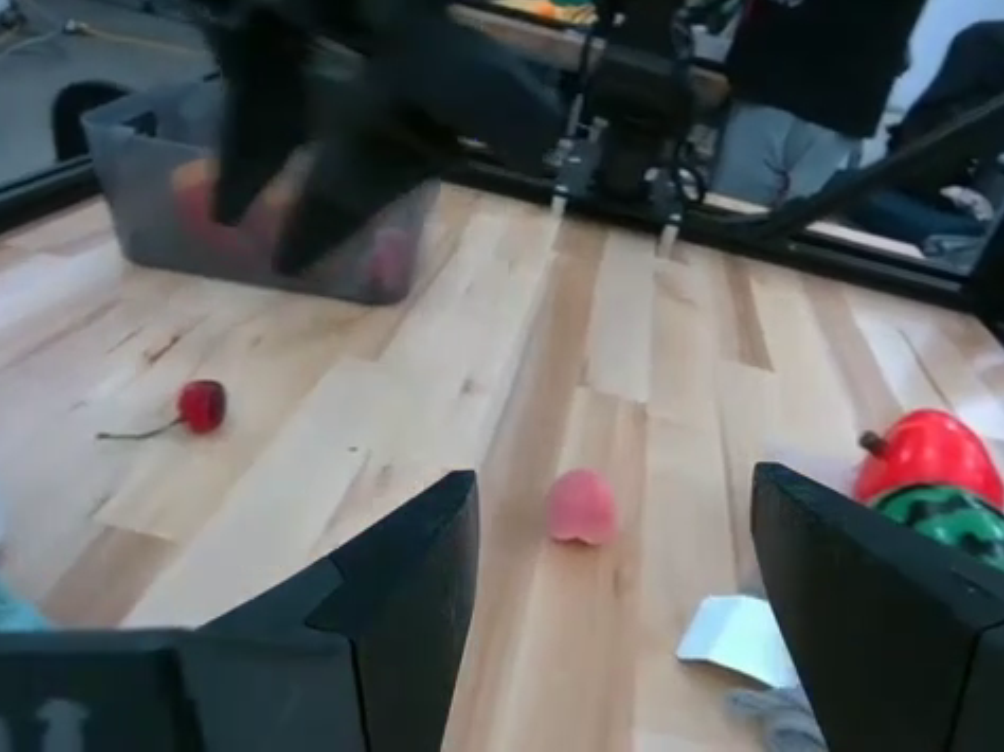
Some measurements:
### Is the width of the pink berry @ column 583, row 505 above 0.46 inches? True or false?
True.

### What's the distance from my viewpoint to the stemmed red cherry @ column 200, row 405? Measure in inches.
11.9 inches.

### What's the depth to the pink berry @ column 583, row 505? Measure in inches.
11.5 inches.

